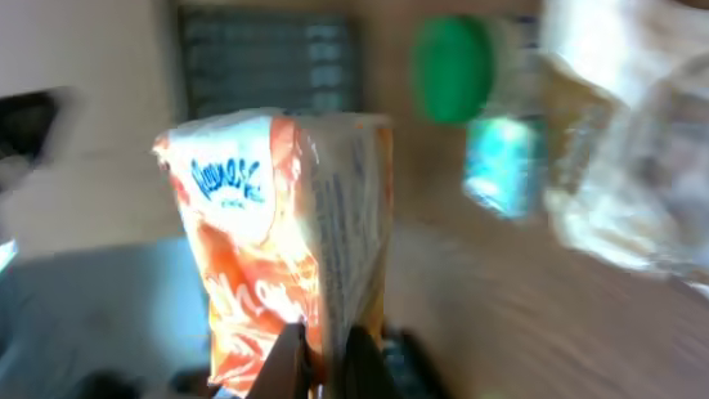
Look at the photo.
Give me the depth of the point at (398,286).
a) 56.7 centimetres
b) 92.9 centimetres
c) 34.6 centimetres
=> a
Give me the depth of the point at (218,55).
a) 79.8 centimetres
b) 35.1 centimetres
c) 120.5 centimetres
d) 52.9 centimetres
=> d
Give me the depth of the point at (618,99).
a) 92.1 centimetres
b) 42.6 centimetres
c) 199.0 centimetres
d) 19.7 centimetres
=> d
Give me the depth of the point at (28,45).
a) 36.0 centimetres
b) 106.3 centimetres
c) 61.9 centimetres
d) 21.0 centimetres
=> c
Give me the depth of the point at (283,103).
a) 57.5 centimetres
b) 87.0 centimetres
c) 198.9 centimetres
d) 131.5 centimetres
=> a
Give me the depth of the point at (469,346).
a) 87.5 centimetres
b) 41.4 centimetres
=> b
